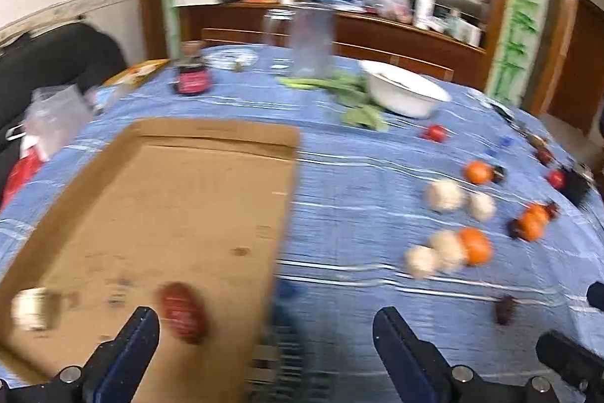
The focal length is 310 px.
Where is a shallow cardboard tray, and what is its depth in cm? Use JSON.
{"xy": [179, 168], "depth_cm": 31.9}
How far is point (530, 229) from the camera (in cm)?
24.3
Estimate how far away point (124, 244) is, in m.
0.244
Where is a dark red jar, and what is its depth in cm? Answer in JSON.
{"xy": [194, 77], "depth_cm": 44.1}
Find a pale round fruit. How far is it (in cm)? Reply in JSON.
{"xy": [35, 308], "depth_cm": 17.1}
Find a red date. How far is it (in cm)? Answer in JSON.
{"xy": [183, 313], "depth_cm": 17.9}
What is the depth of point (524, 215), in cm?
25.5
